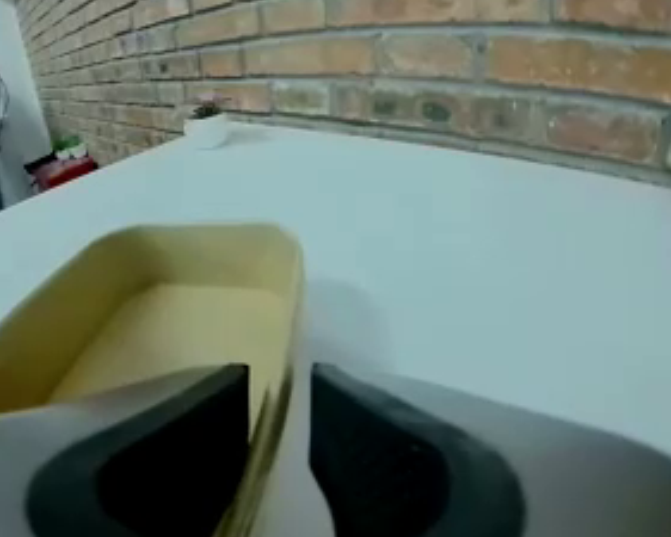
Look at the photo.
Relative to the camera, the surface at <531, 230> is deeper than the surface at <154, 251> by 8 centimetres.
The distance from the camera to the surface at <459, 208> is 28 centimetres.
Depth comparison of the surface at <89, 96> and the surface at <34, 153>: the farther is the surface at <34, 153>.
The distance between the camera and the surface at <481, 170> comes out to 33 centimetres.
The distance between the lens and the surface at <53, 20> is 81 centimetres.
The surface at <459, 208> and the surface at <34, 153> sit about 212 centimetres from each other.
